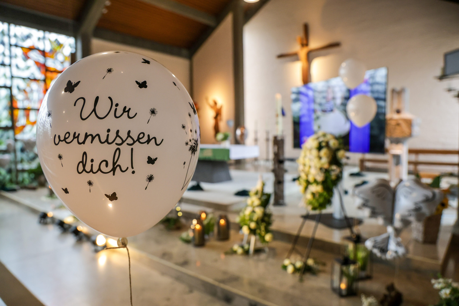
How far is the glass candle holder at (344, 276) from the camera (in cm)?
179.8
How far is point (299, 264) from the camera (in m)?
2.119
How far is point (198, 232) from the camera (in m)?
2.654
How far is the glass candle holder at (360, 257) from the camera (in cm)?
197.9
